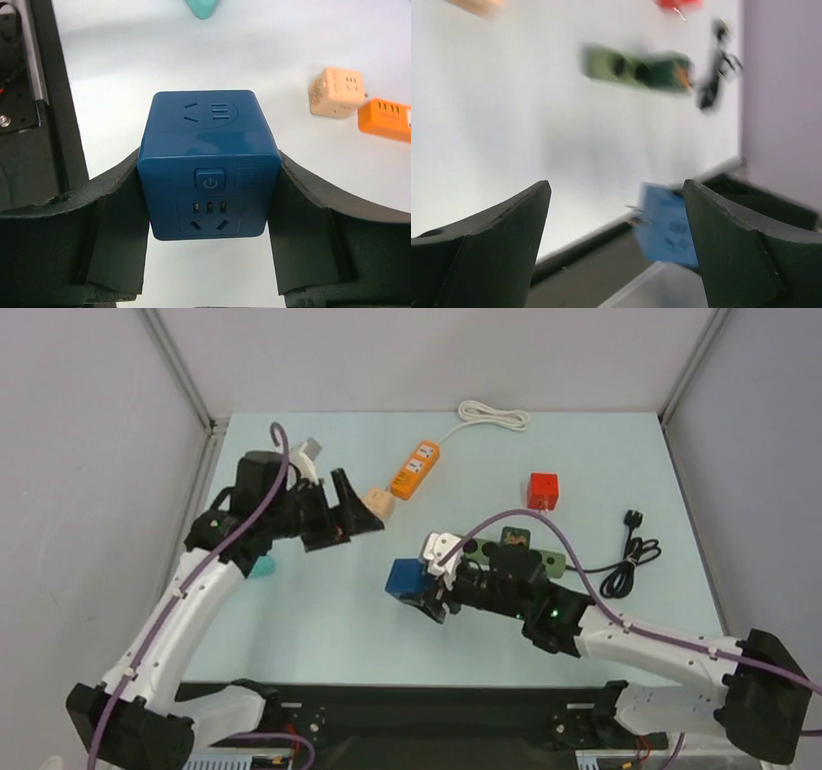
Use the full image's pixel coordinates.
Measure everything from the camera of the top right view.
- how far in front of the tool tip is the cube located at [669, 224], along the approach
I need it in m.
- 0.009 m
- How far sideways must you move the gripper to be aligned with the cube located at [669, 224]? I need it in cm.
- 4.5 cm right
